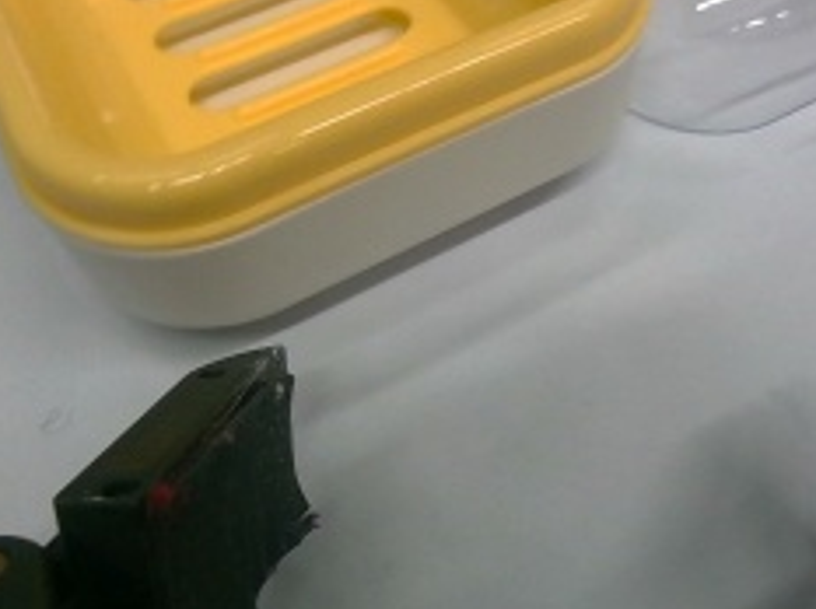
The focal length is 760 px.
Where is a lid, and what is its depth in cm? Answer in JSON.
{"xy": [803, 22], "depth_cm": 15.7}
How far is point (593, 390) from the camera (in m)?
0.118
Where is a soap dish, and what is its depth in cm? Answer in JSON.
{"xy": [295, 113], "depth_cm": 9.3}
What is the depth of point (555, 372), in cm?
12.0
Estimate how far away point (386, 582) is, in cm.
10.5
